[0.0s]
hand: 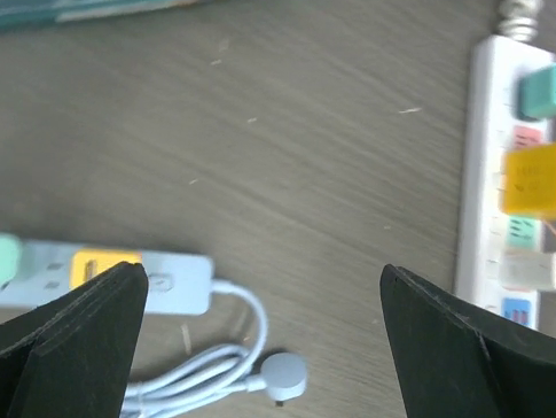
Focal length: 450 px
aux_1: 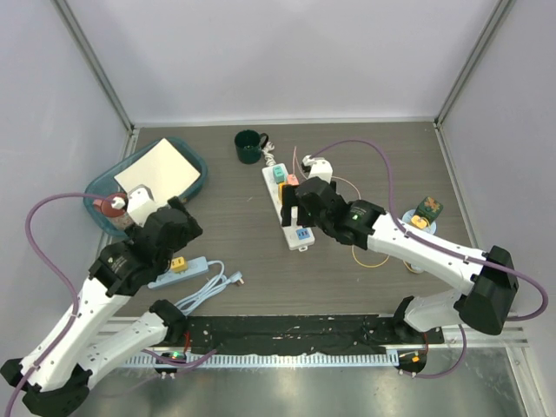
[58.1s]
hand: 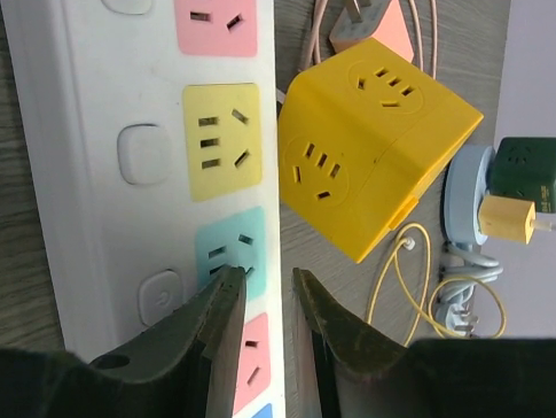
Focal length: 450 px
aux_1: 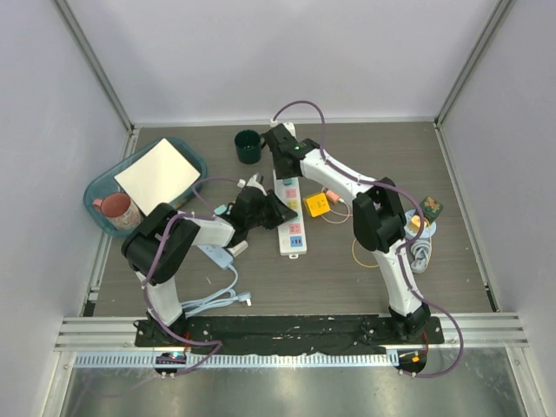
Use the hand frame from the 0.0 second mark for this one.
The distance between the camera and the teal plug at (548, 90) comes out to 40.1 cm.
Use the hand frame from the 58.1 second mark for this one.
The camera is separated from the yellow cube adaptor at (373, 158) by 15.6 cm.
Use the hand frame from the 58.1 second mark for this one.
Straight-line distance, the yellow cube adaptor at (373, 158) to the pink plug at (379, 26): 10.1 cm.
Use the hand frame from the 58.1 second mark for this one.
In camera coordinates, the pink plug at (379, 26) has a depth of 22.5 cm.
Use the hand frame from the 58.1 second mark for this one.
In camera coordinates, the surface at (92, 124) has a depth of 10.5 cm.
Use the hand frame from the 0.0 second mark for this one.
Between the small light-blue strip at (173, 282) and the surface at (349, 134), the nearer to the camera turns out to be the small light-blue strip at (173, 282).
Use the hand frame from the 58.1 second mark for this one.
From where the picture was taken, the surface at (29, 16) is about 10.0 cm away.
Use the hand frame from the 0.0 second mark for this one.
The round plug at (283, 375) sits 34.4 cm from the camera.
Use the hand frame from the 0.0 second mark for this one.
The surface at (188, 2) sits 35.0 cm from the camera.
